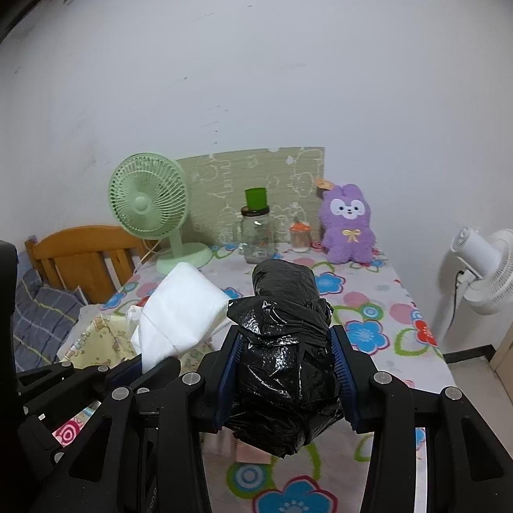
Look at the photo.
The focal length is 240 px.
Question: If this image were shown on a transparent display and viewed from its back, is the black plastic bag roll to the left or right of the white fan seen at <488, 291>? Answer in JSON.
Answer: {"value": "right"}

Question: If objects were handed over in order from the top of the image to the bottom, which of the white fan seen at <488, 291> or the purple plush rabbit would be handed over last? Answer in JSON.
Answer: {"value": "the white fan"}

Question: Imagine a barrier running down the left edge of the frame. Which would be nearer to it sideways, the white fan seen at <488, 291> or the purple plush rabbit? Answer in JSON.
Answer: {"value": "the purple plush rabbit"}

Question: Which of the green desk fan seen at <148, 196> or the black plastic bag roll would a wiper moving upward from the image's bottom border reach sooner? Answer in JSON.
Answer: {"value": "the black plastic bag roll"}

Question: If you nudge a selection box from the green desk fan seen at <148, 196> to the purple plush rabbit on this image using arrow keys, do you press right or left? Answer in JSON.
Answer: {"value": "right"}

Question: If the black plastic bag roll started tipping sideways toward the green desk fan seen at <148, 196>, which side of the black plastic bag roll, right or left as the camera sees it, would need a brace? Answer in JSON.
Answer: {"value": "left"}

